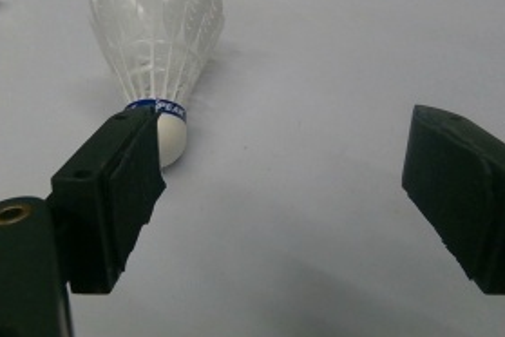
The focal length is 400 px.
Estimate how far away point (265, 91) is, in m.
0.190
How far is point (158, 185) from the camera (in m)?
0.097
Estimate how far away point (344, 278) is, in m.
0.127
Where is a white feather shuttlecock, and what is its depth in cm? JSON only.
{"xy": [156, 8], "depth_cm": 16.4}
